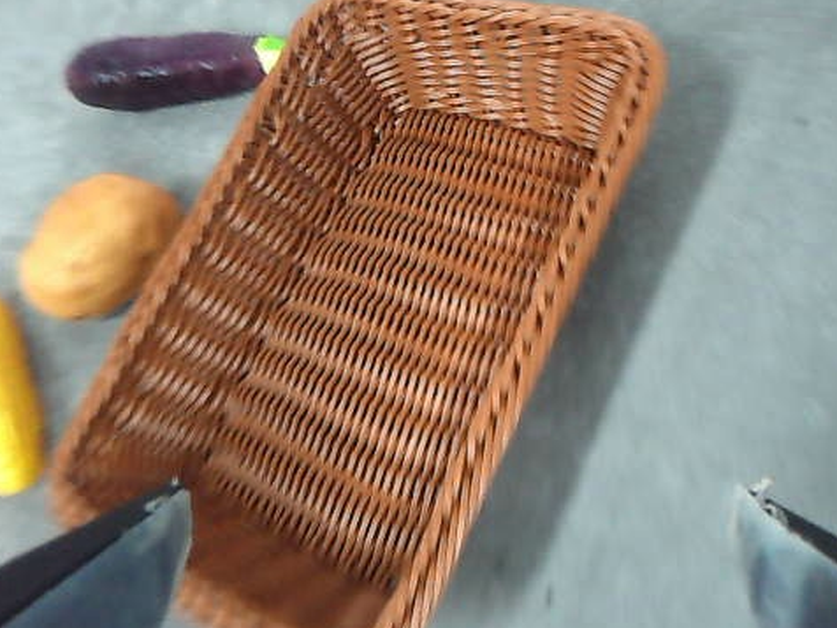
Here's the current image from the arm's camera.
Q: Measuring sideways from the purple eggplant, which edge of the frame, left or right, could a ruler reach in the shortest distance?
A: Left
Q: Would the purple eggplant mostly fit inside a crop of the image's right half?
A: No
